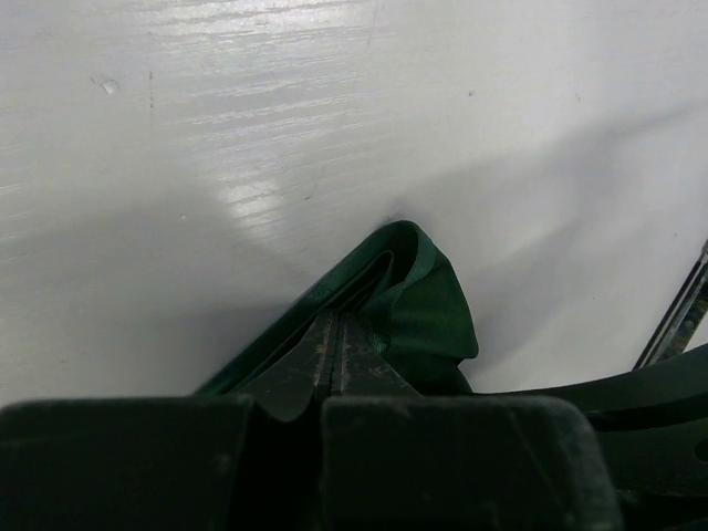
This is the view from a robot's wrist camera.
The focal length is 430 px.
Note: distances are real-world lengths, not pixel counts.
How long would a straight line from the point at (x=356, y=209) to the point at (x=164, y=149) be? Reply in plain English. distance from the point at (x=356, y=209) to the point at (x=164, y=149) is roughly 6.0cm
What is the distance between the point at (x=685, y=385) and the point at (x=476, y=309), measured point to point? Reply in plain English. distance from the point at (x=685, y=385) to the point at (x=476, y=309) is roughly 8.5cm
At what distance from the camera does the point at (x=685, y=385) appear? Reply in plain English. Along the camera's viewing axis, the point at (x=685, y=385) is 12.9cm out.
Out of the point at (x=571, y=256) and the point at (x=164, y=149), which one is the farther away? Reply in plain English. Of the point at (x=571, y=256) and the point at (x=164, y=149), the one farther from the camera is the point at (x=571, y=256).
Find the depth of the point at (x=21, y=371). Reply in plain English. The point at (x=21, y=371) appears at a camera distance of 10.6cm.
Guess how far the point at (x=356, y=209) is from the lens. Reply in plain English. By my estimate, the point at (x=356, y=209) is 14.0cm from the camera.
Less than 10cm from the camera: is that where the point at (x=476, y=309) is? No.
Depth estimate for the point at (x=511, y=39), please. Reply in plain English. The range from the camera to the point at (x=511, y=39) is 14.5cm.
